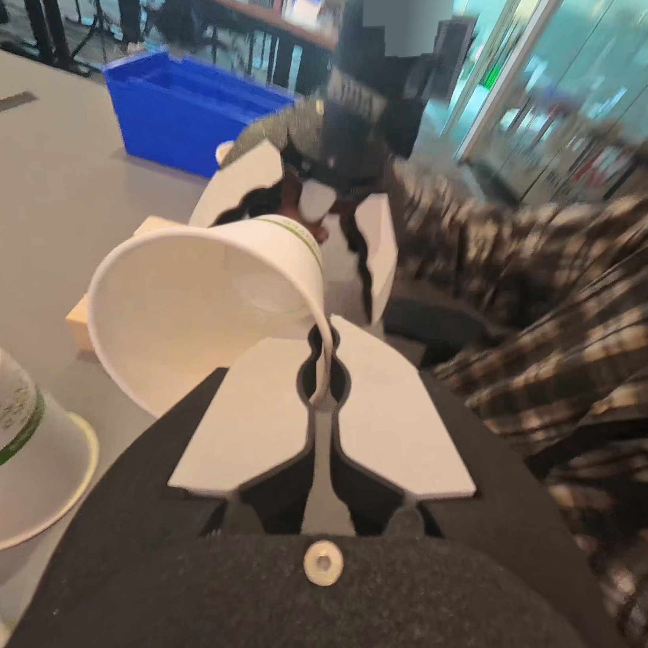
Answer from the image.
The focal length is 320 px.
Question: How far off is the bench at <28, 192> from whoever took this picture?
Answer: It's about 385mm away.

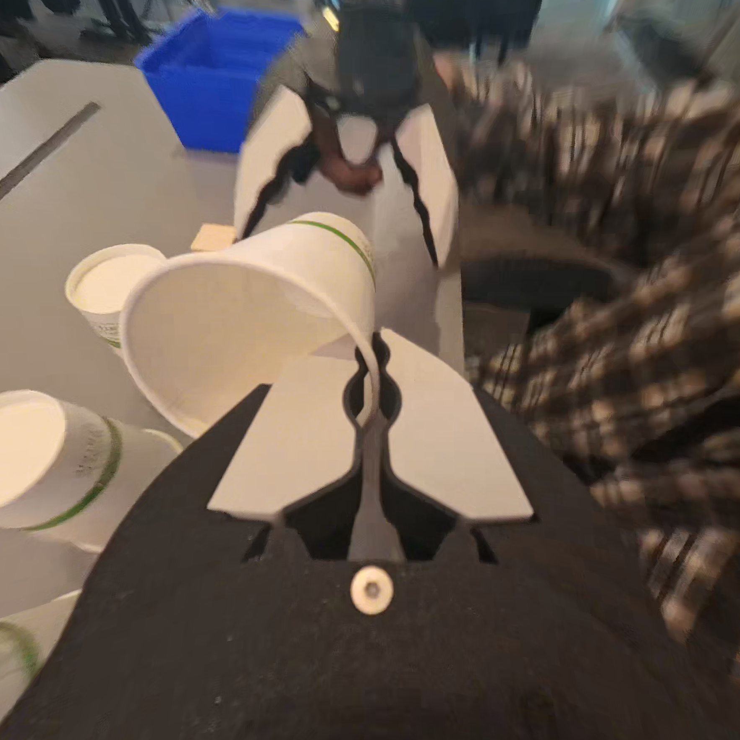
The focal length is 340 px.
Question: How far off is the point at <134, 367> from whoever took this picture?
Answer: It's about 120mm away.

